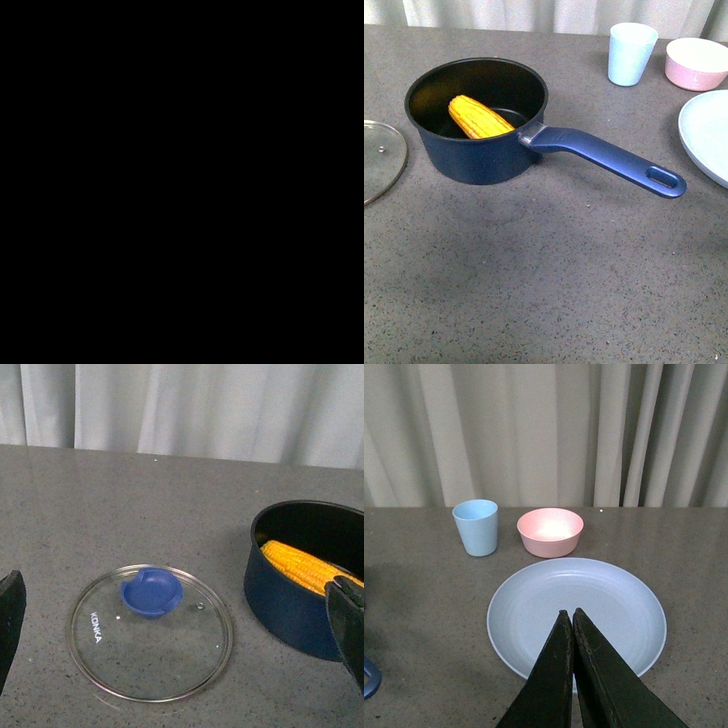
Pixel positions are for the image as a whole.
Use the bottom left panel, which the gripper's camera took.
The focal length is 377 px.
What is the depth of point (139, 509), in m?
0.583
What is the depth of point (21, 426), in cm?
75.9
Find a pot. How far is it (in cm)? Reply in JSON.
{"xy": [298, 610], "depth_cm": 34.3}
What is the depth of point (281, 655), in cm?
36.3
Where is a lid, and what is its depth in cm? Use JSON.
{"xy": [149, 633], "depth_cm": 38.1}
